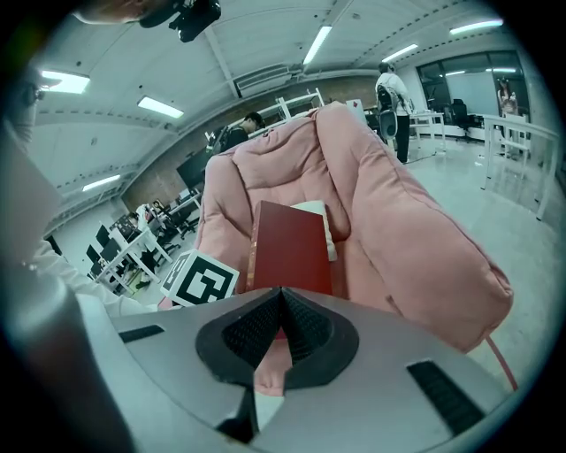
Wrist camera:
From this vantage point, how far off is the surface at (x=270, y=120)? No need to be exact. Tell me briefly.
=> The depth of the surface at (x=270, y=120) is 3057 millimeters.
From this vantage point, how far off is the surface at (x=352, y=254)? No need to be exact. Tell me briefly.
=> The depth of the surface at (x=352, y=254) is 343 millimeters.
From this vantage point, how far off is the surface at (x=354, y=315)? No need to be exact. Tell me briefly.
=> The depth of the surface at (x=354, y=315) is 64 millimeters.
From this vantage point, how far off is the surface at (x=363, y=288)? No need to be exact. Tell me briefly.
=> The depth of the surface at (x=363, y=288) is 262 millimeters.
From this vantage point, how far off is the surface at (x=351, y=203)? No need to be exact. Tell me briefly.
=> The depth of the surface at (x=351, y=203) is 384 millimeters.
